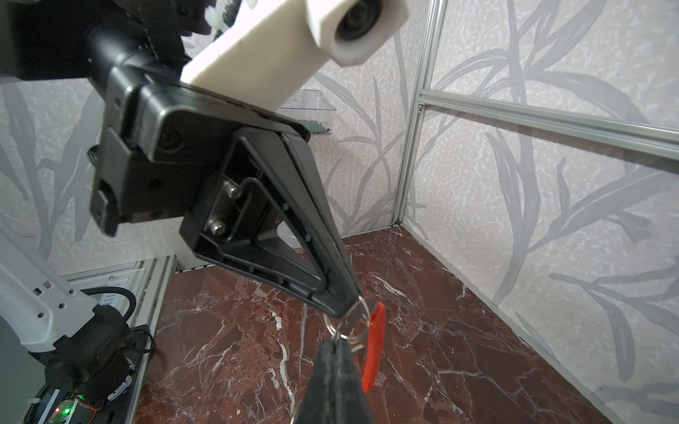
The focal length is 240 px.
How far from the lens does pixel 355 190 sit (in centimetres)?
79.2

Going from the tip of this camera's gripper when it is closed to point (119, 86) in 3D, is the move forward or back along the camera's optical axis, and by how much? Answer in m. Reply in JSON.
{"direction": "back", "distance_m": 0.018}

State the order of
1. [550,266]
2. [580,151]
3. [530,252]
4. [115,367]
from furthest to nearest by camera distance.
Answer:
[530,252]
[550,266]
[580,151]
[115,367]

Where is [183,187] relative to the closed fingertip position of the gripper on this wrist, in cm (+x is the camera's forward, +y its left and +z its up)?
(0.7, 6.1, 6.1)

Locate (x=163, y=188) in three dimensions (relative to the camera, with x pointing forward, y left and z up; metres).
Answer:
(0.096, 0.067, 0.010)

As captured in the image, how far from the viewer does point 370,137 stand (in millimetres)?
722

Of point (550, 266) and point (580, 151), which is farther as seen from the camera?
point (550, 266)

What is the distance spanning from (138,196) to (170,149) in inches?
1.01

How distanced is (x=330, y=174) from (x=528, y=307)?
569 millimetres

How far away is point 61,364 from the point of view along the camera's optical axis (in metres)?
0.294

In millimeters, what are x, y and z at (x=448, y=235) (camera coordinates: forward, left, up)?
(694, -344, -60)

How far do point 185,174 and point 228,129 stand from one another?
2.6cm

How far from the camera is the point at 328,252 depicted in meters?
0.098

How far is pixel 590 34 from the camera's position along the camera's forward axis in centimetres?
37.4

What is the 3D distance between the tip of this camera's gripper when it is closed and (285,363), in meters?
0.412

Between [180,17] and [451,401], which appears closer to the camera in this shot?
[180,17]

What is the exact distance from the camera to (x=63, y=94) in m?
0.454

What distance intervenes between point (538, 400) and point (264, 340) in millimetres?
491

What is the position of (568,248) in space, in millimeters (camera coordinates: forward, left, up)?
(439, -437, -60)

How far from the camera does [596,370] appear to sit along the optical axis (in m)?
0.423

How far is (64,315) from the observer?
300mm

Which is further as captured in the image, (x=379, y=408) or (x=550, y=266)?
(x=550, y=266)

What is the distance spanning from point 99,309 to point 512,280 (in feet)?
2.512

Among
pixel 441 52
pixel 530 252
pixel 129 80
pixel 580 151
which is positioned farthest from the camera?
pixel 441 52

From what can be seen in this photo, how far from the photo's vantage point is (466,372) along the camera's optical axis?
1.427ft

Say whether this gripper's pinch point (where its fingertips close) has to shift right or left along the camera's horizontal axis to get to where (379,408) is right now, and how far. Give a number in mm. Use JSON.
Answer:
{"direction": "right", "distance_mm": 80}

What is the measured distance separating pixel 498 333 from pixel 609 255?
229mm
